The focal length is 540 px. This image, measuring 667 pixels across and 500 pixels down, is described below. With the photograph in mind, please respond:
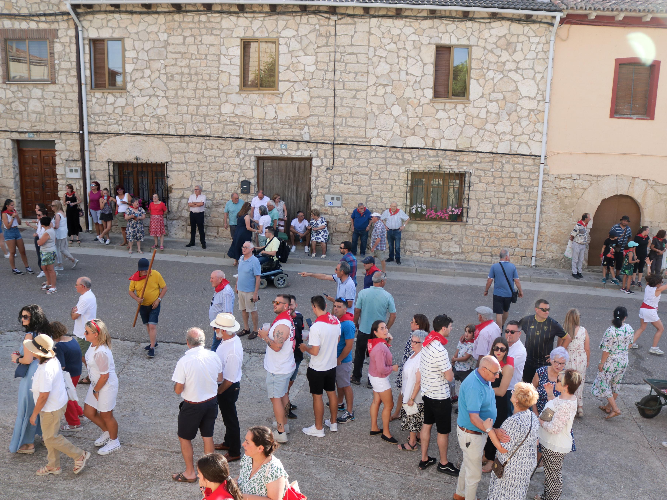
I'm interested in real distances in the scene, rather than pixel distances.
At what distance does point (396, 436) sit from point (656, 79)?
1284 cm

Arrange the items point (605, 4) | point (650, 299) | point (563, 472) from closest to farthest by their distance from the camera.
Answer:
point (563, 472) → point (650, 299) → point (605, 4)

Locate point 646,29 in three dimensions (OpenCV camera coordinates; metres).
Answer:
(8.15, -5.75, 13.81)

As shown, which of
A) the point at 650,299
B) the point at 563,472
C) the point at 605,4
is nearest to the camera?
the point at 563,472

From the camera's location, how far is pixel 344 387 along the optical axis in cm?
648

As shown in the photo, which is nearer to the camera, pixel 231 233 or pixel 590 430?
pixel 590 430

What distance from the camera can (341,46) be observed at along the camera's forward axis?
14.3 m

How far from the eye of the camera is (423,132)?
14567 mm

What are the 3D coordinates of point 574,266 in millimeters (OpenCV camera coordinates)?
(6398, 432, 14115)

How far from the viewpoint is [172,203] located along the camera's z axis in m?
15.5

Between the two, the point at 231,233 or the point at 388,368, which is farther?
the point at 231,233

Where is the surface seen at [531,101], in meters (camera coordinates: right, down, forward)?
(5.28, -3.96, 14.24)

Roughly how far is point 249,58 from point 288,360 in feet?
36.5

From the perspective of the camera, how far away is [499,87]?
46.8 feet

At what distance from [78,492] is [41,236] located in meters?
6.76

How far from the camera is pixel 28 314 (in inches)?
230

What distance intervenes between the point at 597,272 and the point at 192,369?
13084mm

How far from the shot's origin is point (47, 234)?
34.1 feet

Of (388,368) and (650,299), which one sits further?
(650,299)

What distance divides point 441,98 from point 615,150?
191 inches

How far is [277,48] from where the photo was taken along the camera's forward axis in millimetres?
14512

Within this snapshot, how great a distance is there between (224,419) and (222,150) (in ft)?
35.0

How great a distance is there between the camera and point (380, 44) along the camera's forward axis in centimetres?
1426
